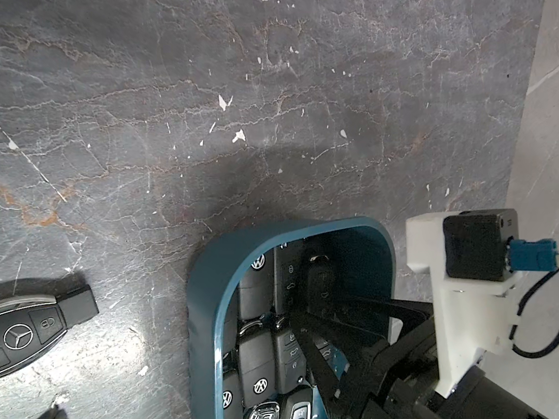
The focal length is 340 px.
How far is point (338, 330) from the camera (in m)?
0.23
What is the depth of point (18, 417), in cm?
19.8
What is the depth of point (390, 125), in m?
0.34
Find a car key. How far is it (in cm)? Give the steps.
Position in the image: (9, 332)
Endpoints: (2, 300), (30, 362)
Apparent size = √((30 − 2)² + (362 − 300)²) = 68 px
True size ≈ 3.4 cm
Distance = focal length × true size / apparent size = 340 × 3.4 / 68 = 17.0 cm
